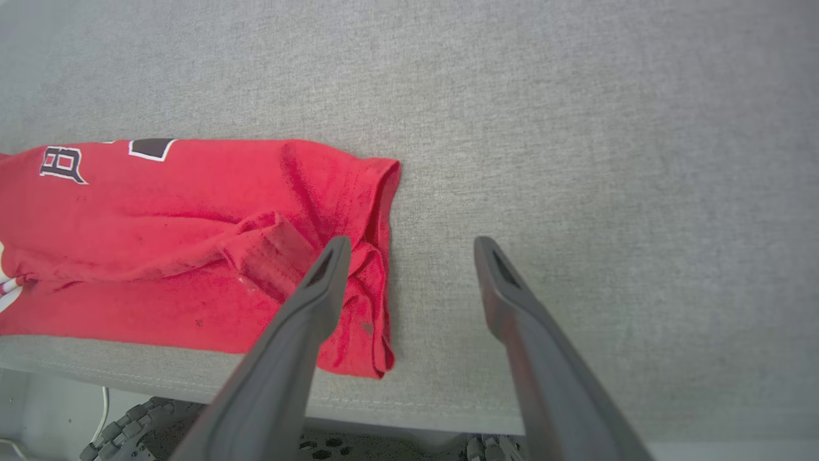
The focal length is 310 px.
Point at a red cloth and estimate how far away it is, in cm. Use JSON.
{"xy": [137, 218], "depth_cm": 19.6}
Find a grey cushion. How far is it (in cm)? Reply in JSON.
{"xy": [596, 125], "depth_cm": 15.3}
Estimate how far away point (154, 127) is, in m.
0.222
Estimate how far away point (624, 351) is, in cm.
14.0
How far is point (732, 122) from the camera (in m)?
0.140
